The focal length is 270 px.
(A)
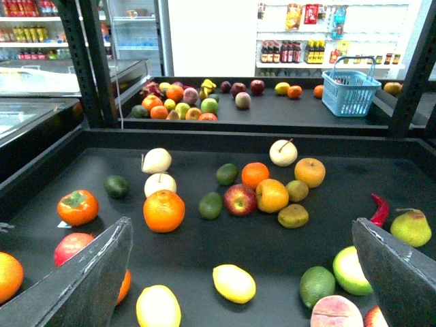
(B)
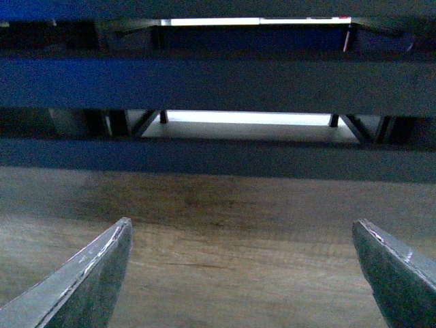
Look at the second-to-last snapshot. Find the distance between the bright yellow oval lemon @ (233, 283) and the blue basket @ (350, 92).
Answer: Approx. 1.369 metres
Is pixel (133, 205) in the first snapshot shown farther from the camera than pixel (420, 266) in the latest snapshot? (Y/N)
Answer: Y
